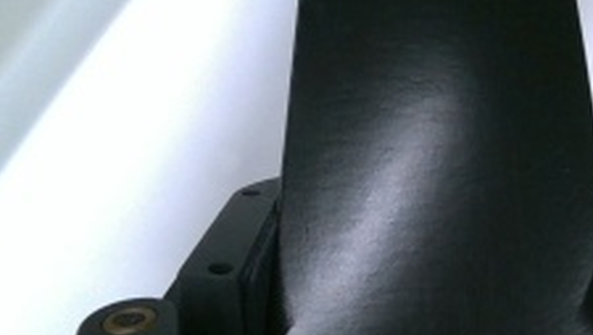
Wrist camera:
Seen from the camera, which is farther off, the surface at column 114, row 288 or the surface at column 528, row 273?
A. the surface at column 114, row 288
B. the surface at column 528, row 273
A.
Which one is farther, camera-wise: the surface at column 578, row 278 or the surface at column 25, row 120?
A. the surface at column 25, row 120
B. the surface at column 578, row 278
A.
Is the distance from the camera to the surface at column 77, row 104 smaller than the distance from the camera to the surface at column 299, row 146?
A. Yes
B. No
B.
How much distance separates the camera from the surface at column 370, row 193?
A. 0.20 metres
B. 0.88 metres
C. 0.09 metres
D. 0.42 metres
C.
